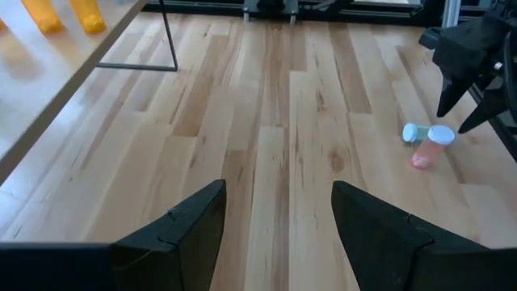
Q1. Viewing this photo on a small screen that starts at the top and scrolls down, which of the white cap at 440,134 or the orange bottle at 38,13 comes into view last?
A1. The white cap.

Q2. If the image centre were the origin and the x-axis pointed left, would the white cap at 440,134's x value be negative or positive?
A2. Negative.

Q3. If I'm facing the camera, should I look to my left or right of the orange bottle at 38,13 to find the white cap at 440,134?
A3. Left.

Q4. To remove the orange bottle at 38,13 from the shot by discarding one half, right or left, which half goes?
A4. Left.

